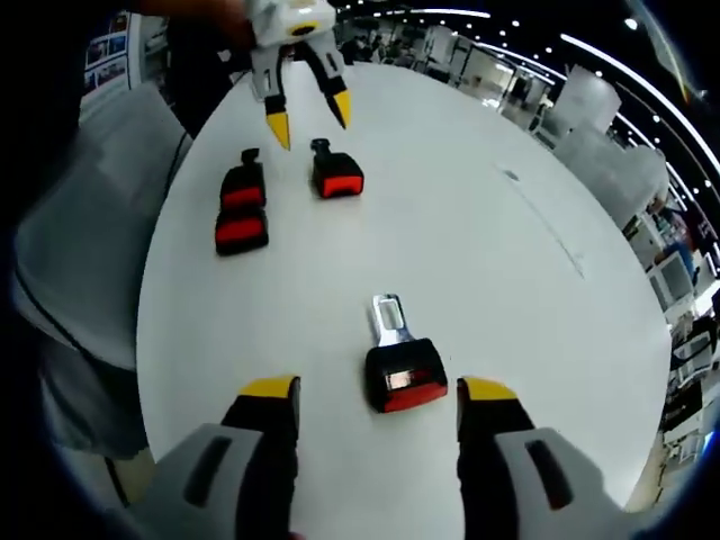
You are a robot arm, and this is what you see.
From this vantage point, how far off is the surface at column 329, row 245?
0.226 m
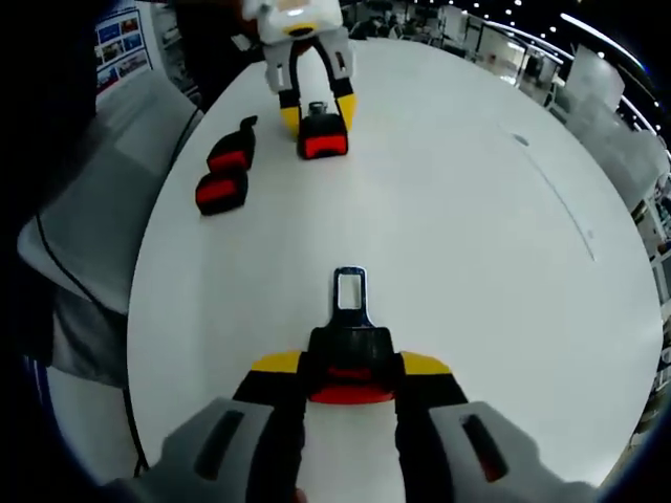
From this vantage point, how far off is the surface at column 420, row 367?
0.086 m
